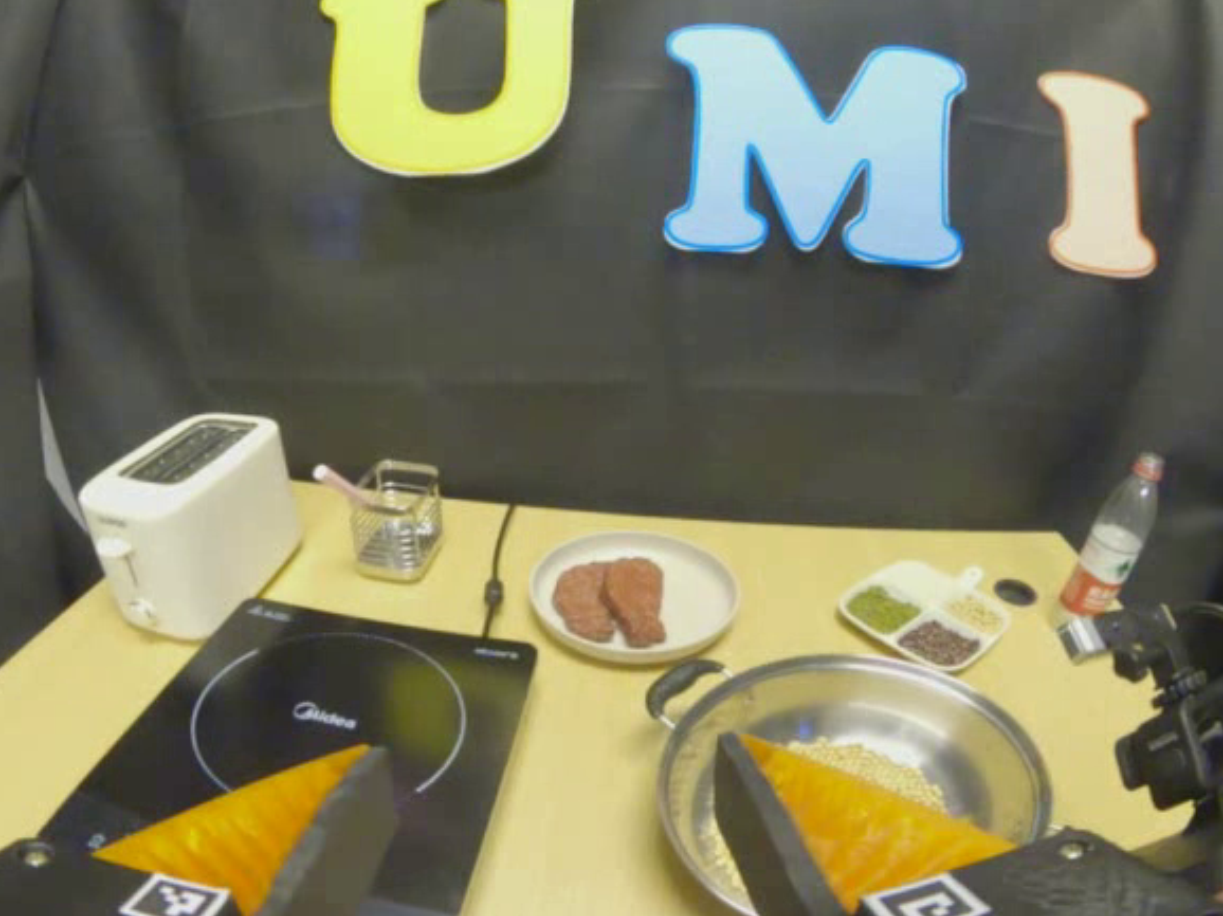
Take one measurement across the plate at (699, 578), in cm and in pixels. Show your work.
Actual size ≈ 21.8 cm
Edge pixels: (530, 597), (737, 597)
Size in pixels = 737 − 530 = 207 px
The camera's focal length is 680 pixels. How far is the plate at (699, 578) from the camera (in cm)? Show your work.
Depth = focal length × actual size / size in pixels = 680 × 21.8 / 207 = 71.6 cm
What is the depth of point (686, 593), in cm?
69.0
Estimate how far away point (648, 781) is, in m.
0.455
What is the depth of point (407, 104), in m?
0.722
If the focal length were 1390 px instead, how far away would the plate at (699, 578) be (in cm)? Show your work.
Depth = focal length × actual size / size in pixels = 1390 × 21.8 / 207 = 146.4 cm
